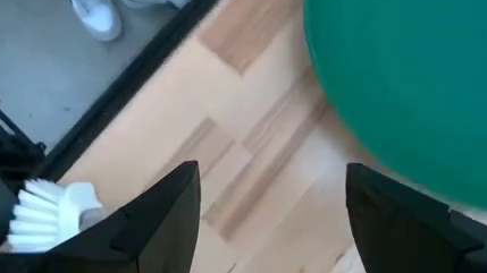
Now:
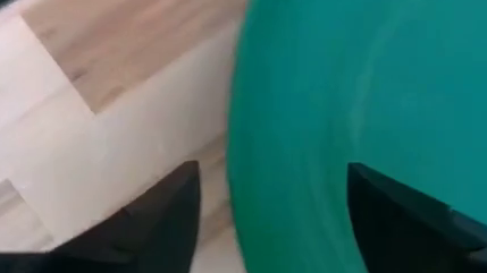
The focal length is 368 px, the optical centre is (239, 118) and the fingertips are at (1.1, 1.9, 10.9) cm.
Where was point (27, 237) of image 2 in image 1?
[222, 143]
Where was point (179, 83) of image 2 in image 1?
[278, 51]
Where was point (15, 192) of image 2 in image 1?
[212, 122]
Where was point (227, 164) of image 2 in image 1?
[318, 80]
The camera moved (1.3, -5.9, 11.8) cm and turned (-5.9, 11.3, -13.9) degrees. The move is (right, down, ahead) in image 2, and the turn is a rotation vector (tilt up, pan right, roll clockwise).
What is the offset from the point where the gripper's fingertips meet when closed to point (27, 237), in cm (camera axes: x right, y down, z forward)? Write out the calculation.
Same point in image 1: (222, 143)
Lens distortion: small
Corrected for the turn = (222, 143) rotated by (5.9, -11.3, 13.9) degrees = (147, 92)
Parallax in y = 92 - 237 = -145 px
Pixels from centre = 92 - 118 = -26 px
Depth = (focal length * move down - pixels from centre * move ahead) / parallax = (368 * (-5.9) - (-26) * 11.8) / (-145) = (-2171.2 - (-306.8)) / (-145) = -1864.4 / (-145) = 12.9 cm
Right of the camera = (x - centre x) * depth / focal length = (27 - 239) * 12.9 / 368 = -7.4 cm
Down from the camera = (y - centre y) * depth / focal length = (237 - 118) * 12.9 / 368 = 4.2 cm
Offset = (right, down, depth) - fingertips = (-7.4, 4.2, 12.9) - (1.1, 1.9, 10.9) = (-8.5, 2.3, 2.0) cm
Would closing now pinch that exact spot? no
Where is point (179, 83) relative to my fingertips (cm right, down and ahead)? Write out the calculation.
Same point in image 1: (278, 51)
Lens distortion: small
Corrected for the turn = (278, 51) rotated by (5.9, -11.3, 13.9) degrees = (226, 15)
Parallax in y = 15 - 83 = -68 px
Pixels from centre = 15 - 118 = -103 px
Depth = (focal length * move down - pixels from centre * move ahead) / parallax = (368 * (-5.9) - (-103) * 11.8) / (-68) = (-2171.2 - (-1215.4)) / (-68) = -955.8 / (-68) = 14.1 cm
Right of the camera = (x - centre x) * depth / focal length = (179 - 239) * 14.1 / 368 = -2.3 cm
Down from the camera = (y - centre y) * depth / focal length = (83 - 118) * 14.1 / 368 = -1.3 cm
Offset = (right, down, depth) - fingertips = (-2.3, -1.3, 14.1) - (1.1, 1.9, 10.9) = (-3.4, -3.2, 3.2) cm
Would closing now pinch that exact spot? no
